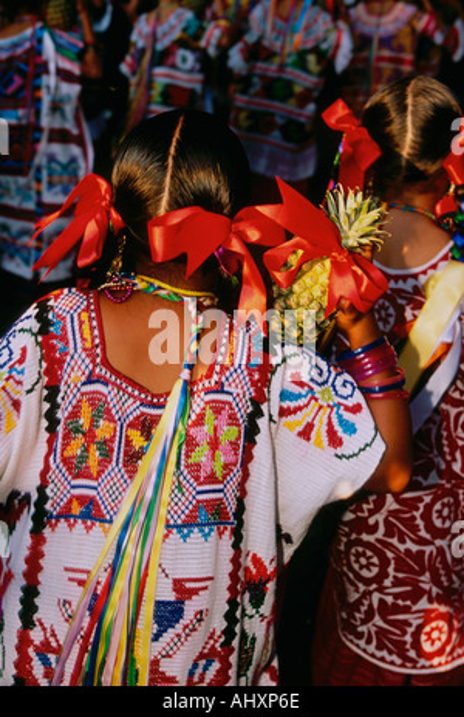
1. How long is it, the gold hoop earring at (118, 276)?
I make the gold hoop earring at (118, 276) about 79 mm.
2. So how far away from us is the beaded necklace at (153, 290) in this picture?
1175 mm or so.
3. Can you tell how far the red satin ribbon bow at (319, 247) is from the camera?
Around 1185 mm.
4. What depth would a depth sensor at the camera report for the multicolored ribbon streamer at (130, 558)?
I'd say 1149 mm.
